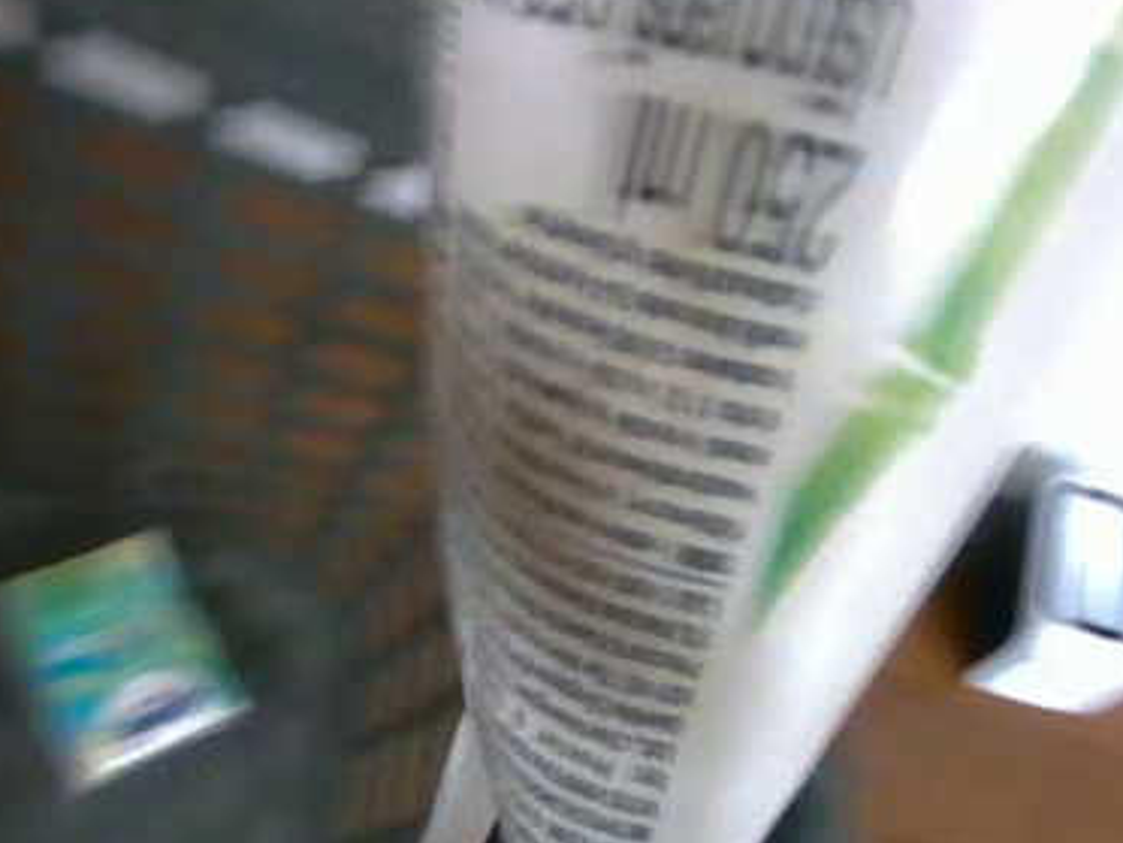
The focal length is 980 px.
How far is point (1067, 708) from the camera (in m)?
0.60
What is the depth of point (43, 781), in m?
0.32
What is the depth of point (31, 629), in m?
0.34
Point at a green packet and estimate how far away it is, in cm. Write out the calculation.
Pixel: (134, 687)
Edge pixels: (73, 561), (160, 750)
Span in pixels = √((160 − 73)² + (750 − 561)²) = 208 px
Actual span ≈ 7.6 cm
Depth = focal length × actual span / span in pixels = 980 × 7.6 / 208 = 35.8 cm
